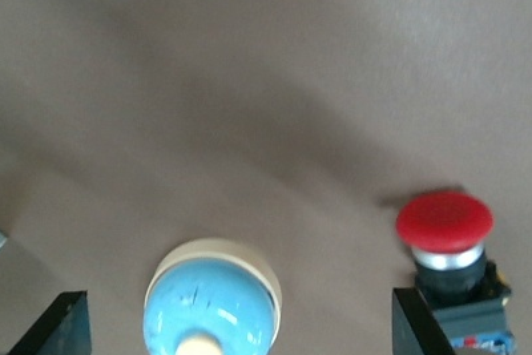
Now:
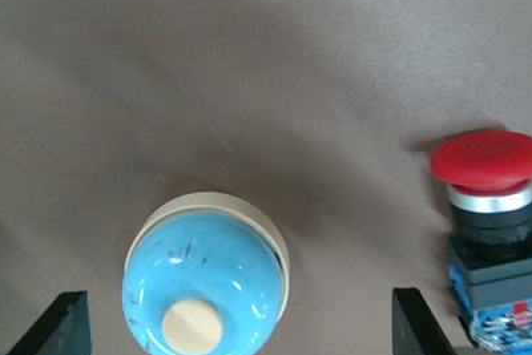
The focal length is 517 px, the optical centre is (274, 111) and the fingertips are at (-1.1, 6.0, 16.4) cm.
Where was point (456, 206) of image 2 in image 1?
[417, 261]
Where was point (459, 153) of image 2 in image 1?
[420, 215]
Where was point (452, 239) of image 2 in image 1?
[417, 281]
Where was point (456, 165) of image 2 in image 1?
[416, 228]
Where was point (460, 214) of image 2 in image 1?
[420, 268]
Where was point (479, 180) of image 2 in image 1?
[435, 241]
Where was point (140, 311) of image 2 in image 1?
[158, 342]
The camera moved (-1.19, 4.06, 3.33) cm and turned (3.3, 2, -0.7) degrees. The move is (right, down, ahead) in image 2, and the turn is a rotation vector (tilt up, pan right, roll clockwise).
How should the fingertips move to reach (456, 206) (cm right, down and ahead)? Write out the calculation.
Match in image 1: (417, 261)
Lens distortion: small
Corrected for the turn = (417, 261) rotated by (-3.3, -2, 0.7) degrees = (398, 294)
Parallax in y = 294 - 206 = 88 px
Pixels from centre = 294 - 111 = 183 px
Depth = (focal length * move down - pixels from centre * move ahead) / parallax = (517 * 4.06 - 183 * 3.33) / 88 = (2099.02 - 609.39) / 88 = 1489.63 / 88 = 16.9 cm
Right of the camera = (x - centre x) * depth / focal length = (456 - 274) * 16.9 / 517 = 5.9 cm
Down from the camera = (y - centre y) * depth / focal length = (206 - 111) * 16.9 / 517 = 3.1 cm
From the fingertips = (right, down, depth) - fingertips = (5.9, 3.1, 16.9) - (-1.1, 6.0, 16.4) = (7.0, -2.9, 0.5) cm
Would the fingertips close on that exact spot? no
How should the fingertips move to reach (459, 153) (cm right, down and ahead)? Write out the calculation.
Match in image 1: (420, 215)
Lens distortion: small
Corrected for the turn = (420, 215) rotated by (-3.3, -2, 0.7) degrees = (401, 247)
Parallax in y = 247 - 153 = 94 px
Pixels from centre = 247 - 111 = 136 px
Depth = (focal length * move down - pixels from centre * move ahead) / parallax = (517 * 4.06 - 136 * 3.33) / 94 = (2099.02 - 452.88) / 94 = 1646.14 / 94 = 17.5 cm
Right of the camera = (x - centre x) * depth / focal length = (459 - 274) * 17.5 / 517 = 6.3 cm
Down from the camera = (y - centre y) * depth / focal length = (153 - 111) * 17.5 / 517 = 1.4 cm
From the fingertips = (right, down, depth) - fingertips = (6.3, 1.4, 17.5) - (-1.1, 6.0, 16.4) = (7.4, -4.6, 1.1) cm
Would the fingertips close on that exact spot? no
